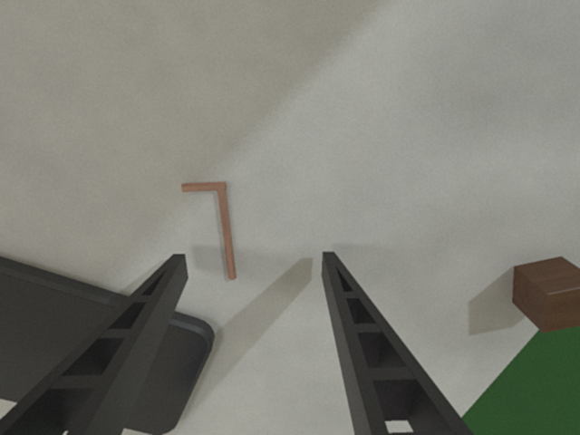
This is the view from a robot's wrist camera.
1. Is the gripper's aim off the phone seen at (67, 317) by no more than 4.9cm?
nope
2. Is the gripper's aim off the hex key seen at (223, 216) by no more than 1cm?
nope
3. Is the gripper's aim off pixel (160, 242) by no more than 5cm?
yep
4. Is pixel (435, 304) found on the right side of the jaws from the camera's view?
yep
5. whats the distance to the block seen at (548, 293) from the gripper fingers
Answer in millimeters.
112mm
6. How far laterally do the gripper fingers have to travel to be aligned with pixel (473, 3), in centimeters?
right by 7.1cm
